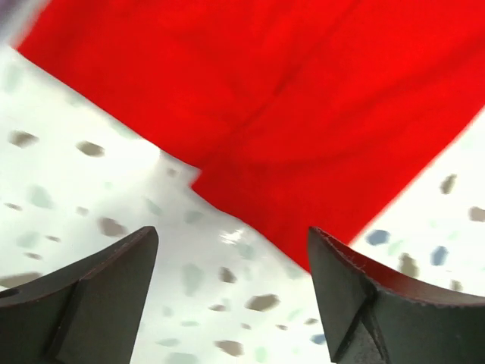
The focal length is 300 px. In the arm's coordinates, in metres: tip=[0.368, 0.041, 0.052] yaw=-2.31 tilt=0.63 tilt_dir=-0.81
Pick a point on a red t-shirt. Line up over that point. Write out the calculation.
Red t-shirt: at (288, 99)
Where the gripper would land: (230, 208)
Gap right in the image ~ 0.034 m
Gap up in the image ~ 0.068 m
Image right, in the arm's axes = (cos(yaw), sin(yaw)) = (cos(-2.31), sin(-2.31)) = (-0.674, -0.739)
Image up, in the arm's axes = (-sin(yaw), cos(yaw)) = (0.739, -0.674)
Move = gap right * image right + gap up * image up = 0.034 * (-0.674, -0.739) + 0.068 * (0.739, -0.674) = (0.027, -0.071) m
Goal = tip + move = (0.368, 0.041) + (0.027, -0.071) = (0.395, -0.030) m
Distance to move = sqrt(0.027**2 + (-0.071)**2) = 0.076 m
Lined up before the move (within 0.02 m)? 0.076 >= 0.02, so no
